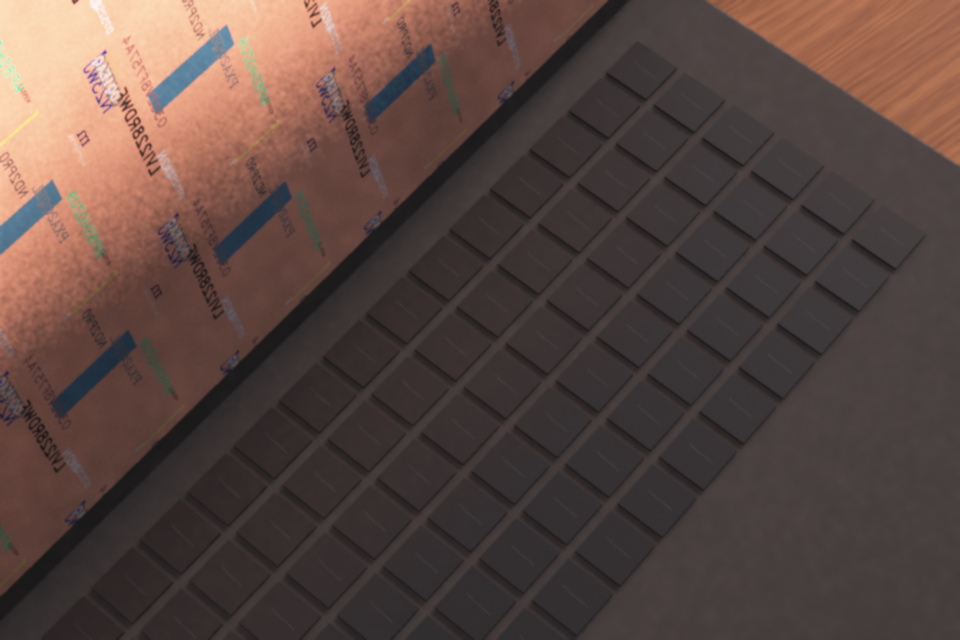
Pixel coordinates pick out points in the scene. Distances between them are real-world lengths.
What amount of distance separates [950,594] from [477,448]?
0.453 ft

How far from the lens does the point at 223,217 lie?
1.875 ft

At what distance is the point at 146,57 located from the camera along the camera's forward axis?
0.520 meters

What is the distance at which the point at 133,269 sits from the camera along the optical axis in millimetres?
553

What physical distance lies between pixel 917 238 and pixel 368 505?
0.610 ft

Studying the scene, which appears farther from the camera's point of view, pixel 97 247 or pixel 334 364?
pixel 334 364

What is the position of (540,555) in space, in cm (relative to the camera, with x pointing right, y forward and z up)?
(1.7, 58.7, -6.6)

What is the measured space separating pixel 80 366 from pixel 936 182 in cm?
26.8

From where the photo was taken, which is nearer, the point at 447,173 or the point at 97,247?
the point at 97,247

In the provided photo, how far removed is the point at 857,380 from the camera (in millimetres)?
615

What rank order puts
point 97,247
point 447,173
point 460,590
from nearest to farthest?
point 97,247 < point 460,590 < point 447,173

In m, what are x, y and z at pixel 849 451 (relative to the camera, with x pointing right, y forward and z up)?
(0.106, 0.604, -0.038)

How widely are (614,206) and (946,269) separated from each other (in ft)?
0.333

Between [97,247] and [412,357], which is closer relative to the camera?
[97,247]

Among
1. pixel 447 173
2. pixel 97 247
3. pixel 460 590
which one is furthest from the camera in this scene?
pixel 447 173

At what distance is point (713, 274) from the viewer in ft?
2.070

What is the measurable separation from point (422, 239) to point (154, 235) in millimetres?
109

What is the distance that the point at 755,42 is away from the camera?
26.51 inches

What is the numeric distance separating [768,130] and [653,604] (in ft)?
0.531

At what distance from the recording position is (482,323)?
0.623 m

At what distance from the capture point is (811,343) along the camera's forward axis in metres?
0.620

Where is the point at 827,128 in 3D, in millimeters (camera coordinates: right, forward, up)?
(108, 657, 60)

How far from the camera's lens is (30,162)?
1.659 ft
